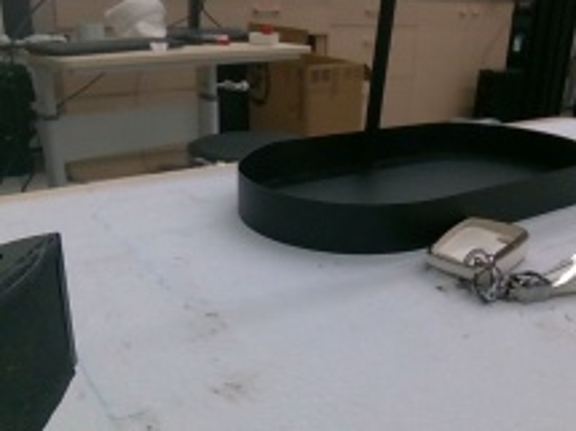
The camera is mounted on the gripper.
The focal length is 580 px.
> How far away does the spot at (317, 70) sit from the point where this was shot? A rough figure will do.
2.3 meters
> Tell me how far into the scene the spot at (191, 20) sits, measured from the camera. A rough figure will do.
2.0 meters
> the depth at the spot at (472, 242)? A rough figure will do.
0.3 meters
> farther from camera: the spot at (416, 25) than the spot at (186, 87)? Reply YES or NO.
YES
